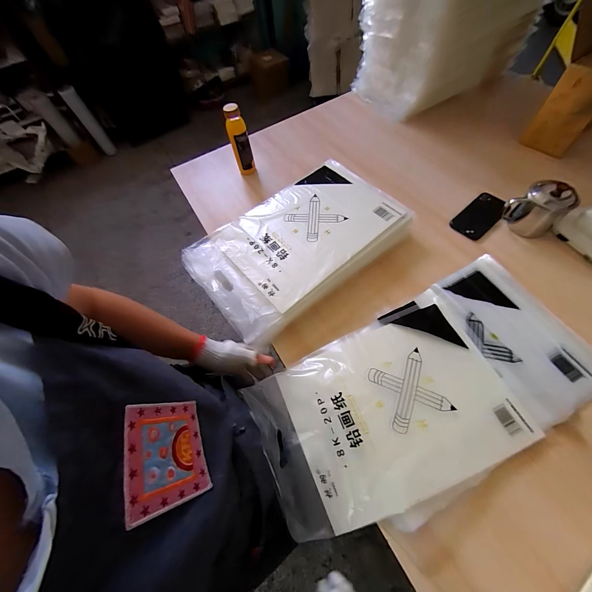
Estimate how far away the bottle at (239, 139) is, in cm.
73.5
